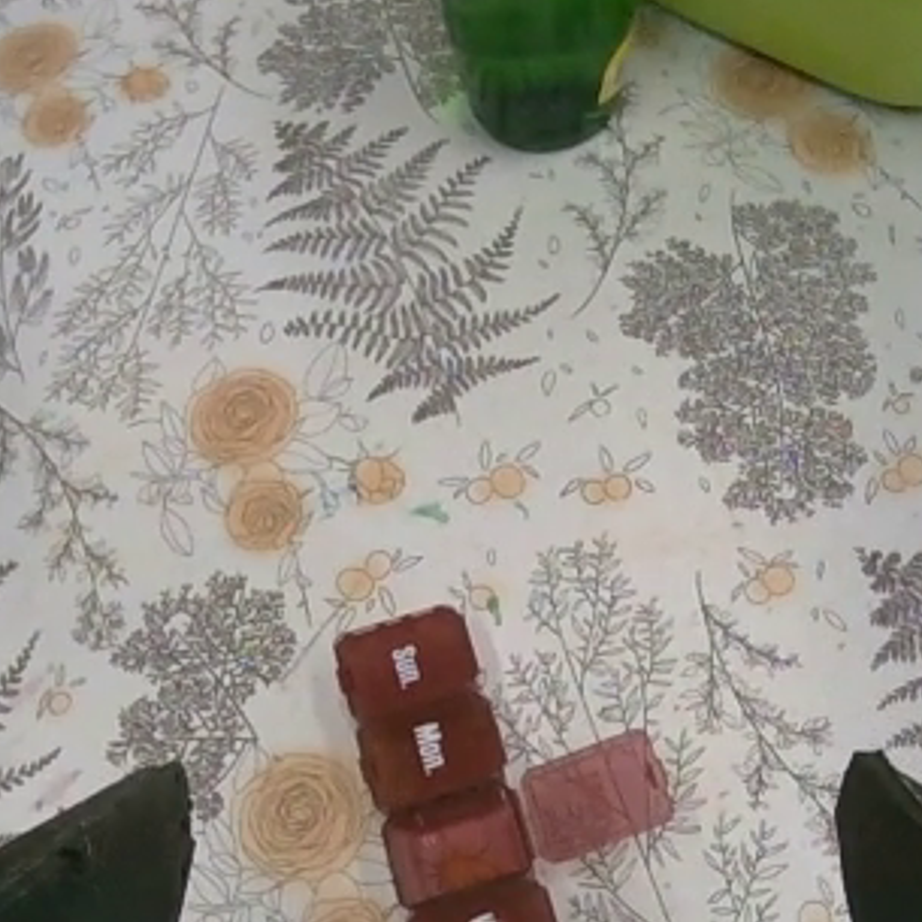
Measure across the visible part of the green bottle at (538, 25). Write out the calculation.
True size ≈ 6.4 cm
Edges: (448, 25), (630, 25)
Size in the image = 630 - 448 = 182 px
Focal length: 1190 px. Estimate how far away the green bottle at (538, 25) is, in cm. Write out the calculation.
Distance from the camera = focal length × true size / size in the image = 1190 × 6.4 / 182 = 41.8 cm
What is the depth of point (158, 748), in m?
0.371
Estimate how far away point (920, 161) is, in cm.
43.3
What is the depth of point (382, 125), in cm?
46.3
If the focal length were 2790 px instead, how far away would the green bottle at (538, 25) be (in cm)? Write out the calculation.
Distance from the camera = focal length × true size / size in the image = 2790 × 6.4 / 182 = 98.1 cm
